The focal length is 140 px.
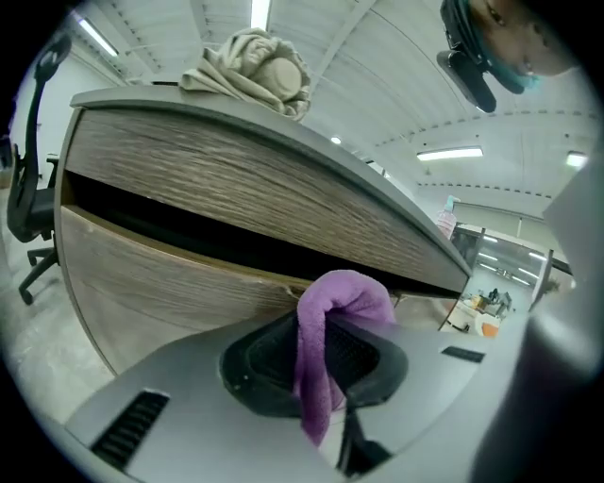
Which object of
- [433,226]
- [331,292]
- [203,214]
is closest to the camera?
[203,214]

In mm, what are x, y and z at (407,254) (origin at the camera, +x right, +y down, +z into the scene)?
(101, 14, 122)

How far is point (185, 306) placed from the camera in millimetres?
76

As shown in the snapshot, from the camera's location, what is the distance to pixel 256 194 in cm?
7.0

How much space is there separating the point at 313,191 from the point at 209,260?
0.243 feet

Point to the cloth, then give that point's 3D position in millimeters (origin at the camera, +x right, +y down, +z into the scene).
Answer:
[313, 325], at (6, 58, 88)

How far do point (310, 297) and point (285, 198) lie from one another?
6.4cm

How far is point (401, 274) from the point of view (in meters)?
0.136

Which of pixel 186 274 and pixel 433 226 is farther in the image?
pixel 433 226

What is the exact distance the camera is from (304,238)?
0.277ft

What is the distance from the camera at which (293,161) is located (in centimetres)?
7.1

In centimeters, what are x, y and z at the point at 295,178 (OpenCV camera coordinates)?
(-0.5, -3.4, 7.4)

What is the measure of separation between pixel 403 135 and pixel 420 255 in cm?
324.2

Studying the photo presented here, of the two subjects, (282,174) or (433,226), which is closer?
(282,174)

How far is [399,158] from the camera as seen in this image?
2.711 meters

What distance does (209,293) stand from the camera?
8.0 cm

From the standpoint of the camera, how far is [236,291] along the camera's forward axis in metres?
0.084

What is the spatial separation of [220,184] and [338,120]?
134.60 inches
